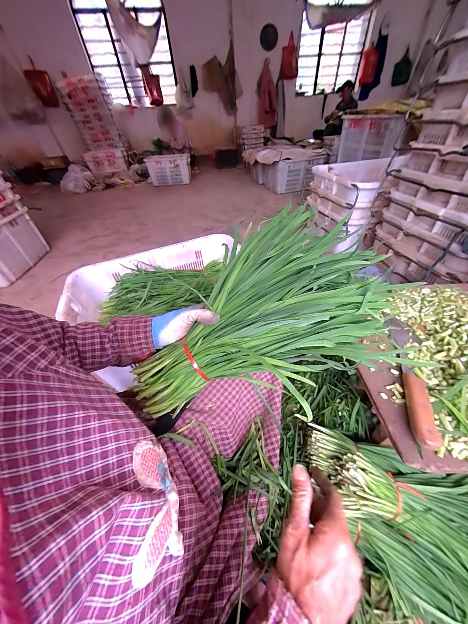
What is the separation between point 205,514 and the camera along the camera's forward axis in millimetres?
329

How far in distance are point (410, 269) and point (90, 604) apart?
108.3cm

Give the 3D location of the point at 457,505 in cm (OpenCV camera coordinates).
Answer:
(47.0, 40.8, 43.1)

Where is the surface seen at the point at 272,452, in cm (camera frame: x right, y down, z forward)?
(8.2, 29.5, 43.1)

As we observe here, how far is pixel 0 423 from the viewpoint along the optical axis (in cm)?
15.3

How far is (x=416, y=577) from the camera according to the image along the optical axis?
0.40 metres

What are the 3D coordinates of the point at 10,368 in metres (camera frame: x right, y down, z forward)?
(-0.189, 0.048, 0.173)

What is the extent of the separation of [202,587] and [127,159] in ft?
9.82

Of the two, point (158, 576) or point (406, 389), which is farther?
point (406, 389)

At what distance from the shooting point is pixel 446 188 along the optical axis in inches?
24.81

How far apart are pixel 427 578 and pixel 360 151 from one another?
2.49 meters

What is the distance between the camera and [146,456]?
22.4 centimetres

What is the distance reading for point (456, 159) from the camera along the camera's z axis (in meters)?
0.60

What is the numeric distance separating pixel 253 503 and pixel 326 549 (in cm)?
23.7

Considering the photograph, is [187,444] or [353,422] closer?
[187,444]

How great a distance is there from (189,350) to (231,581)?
0.32m

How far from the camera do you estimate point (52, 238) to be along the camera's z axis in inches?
57.74

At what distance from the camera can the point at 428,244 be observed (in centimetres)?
72.1

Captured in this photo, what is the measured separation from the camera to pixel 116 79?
180.2cm

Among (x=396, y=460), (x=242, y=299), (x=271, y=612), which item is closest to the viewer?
(x=271, y=612)

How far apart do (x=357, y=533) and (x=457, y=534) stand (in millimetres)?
184

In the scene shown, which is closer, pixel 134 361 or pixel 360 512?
pixel 134 361

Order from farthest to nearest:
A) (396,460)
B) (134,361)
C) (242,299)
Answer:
(396,460) → (134,361) → (242,299)
